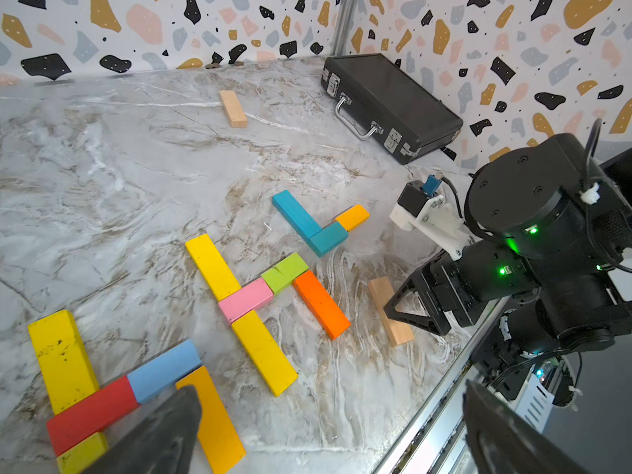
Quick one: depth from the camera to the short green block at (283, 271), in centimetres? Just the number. 35.5
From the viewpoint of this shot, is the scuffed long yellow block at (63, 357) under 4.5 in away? no
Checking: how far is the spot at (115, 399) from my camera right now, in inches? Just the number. 9.8
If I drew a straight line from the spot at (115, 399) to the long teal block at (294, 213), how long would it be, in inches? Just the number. 11.1
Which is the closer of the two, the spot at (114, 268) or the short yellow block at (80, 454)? short yellow block at (80, 454)
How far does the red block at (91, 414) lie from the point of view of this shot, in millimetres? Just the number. 239
